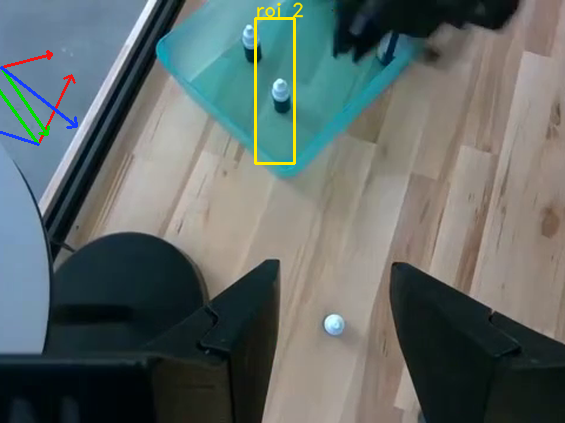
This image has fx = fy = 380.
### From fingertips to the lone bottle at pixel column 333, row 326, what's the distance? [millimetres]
247 millimeters

